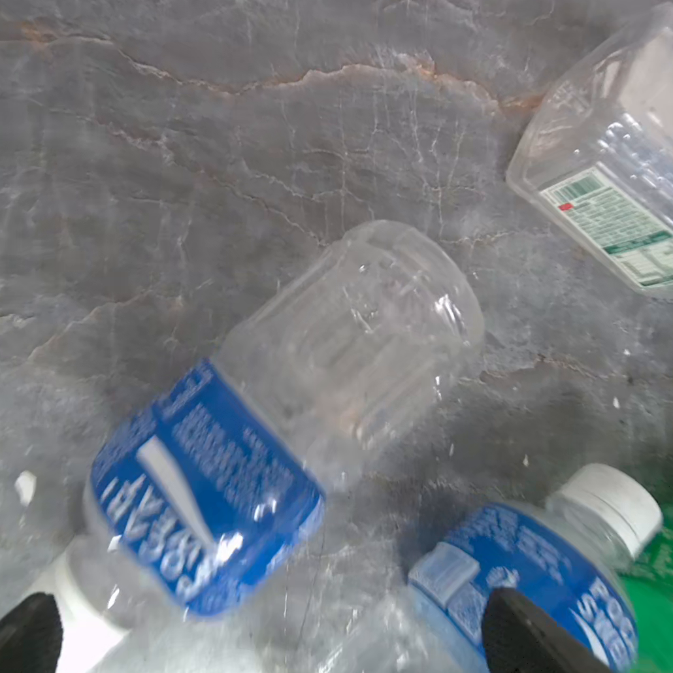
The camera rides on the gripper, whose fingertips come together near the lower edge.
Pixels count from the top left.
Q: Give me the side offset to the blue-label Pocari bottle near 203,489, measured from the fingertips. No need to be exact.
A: 18 millimetres left
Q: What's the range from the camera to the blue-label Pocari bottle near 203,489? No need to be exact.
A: About 115 millimetres
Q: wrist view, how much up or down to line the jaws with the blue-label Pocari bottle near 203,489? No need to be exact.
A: 10 millimetres up
